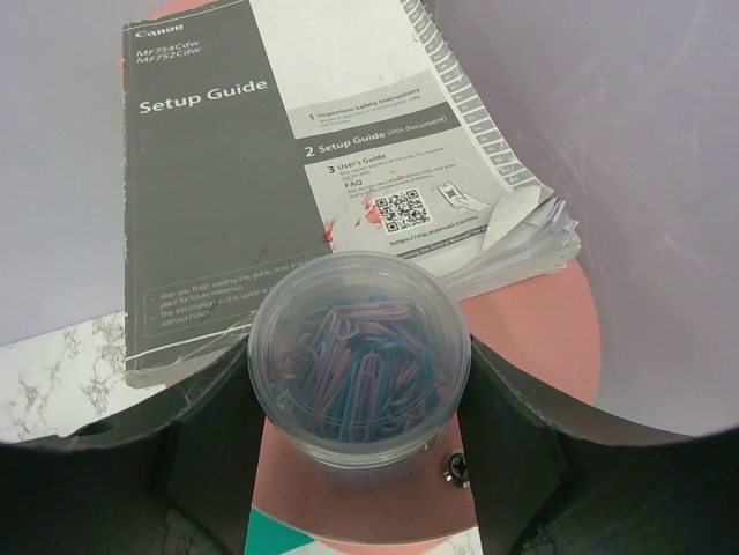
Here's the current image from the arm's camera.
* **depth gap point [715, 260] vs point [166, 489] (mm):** 135
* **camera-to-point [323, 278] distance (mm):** 137
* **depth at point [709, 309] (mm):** 215
